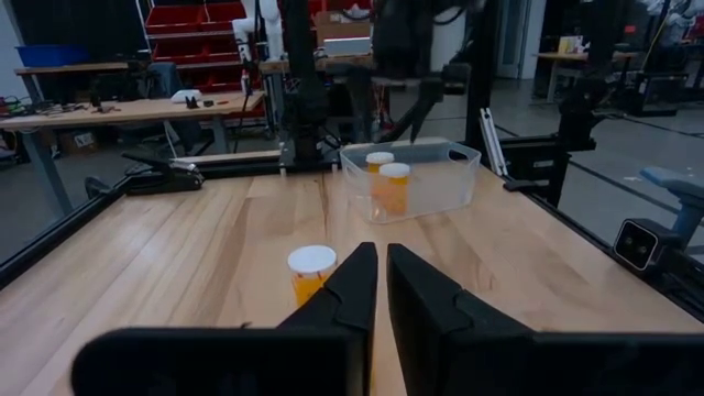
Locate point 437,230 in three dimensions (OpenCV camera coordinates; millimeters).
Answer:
(114, 40, 495)

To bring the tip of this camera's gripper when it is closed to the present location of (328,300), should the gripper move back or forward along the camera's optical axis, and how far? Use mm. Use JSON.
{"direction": "back", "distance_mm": 41}

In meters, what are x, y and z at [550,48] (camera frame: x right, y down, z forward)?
(2.617, -2.038, 4.718)

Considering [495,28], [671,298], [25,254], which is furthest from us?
[495,28]

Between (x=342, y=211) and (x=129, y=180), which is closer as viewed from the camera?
(x=342, y=211)

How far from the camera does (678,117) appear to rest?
429.1cm

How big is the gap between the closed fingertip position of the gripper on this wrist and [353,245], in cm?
36.2

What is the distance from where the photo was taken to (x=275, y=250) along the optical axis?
46.8cm

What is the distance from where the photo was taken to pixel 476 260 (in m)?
0.424

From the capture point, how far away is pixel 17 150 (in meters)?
4.009

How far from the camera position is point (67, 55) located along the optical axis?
3.498m

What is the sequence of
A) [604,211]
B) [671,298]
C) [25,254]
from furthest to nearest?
[604,211] > [25,254] > [671,298]

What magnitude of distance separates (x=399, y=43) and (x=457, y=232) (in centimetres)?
25.4

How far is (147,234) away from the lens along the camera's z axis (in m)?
0.526

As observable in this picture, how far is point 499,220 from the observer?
0.511 metres

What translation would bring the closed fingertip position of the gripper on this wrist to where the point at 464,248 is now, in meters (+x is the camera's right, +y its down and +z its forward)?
(0.129, 0.040, 0.341)

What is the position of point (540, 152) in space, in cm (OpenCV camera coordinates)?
(39.4, -10.4, 75.0)

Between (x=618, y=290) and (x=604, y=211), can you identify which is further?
(x=604, y=211)

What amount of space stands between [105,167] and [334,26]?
273.9 cm

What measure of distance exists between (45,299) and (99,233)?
163mm

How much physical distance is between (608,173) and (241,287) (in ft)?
10.683

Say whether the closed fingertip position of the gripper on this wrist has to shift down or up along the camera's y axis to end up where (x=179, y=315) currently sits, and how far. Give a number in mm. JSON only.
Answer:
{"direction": "down", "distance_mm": 95}

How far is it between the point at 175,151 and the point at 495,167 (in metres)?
3.312

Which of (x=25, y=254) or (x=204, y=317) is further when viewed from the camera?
(x=25, y=254)

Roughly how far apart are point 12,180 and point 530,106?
5674 millimetres

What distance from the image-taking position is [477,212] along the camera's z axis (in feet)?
1.755

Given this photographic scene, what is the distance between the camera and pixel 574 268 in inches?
15.80
